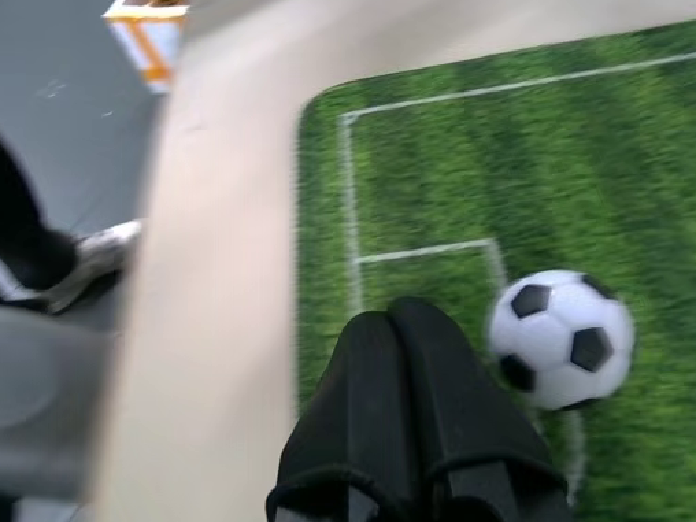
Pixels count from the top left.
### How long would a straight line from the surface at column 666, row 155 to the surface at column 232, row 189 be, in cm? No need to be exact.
about 10 cm

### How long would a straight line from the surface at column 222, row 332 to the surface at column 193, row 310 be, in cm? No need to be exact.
about 1 cm

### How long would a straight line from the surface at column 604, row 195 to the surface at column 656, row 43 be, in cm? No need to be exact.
about 5 cm

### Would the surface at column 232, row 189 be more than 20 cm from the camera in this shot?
no

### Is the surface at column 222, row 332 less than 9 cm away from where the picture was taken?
no

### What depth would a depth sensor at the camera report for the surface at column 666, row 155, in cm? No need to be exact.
about 12 cm

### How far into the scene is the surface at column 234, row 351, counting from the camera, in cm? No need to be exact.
about 11 cm

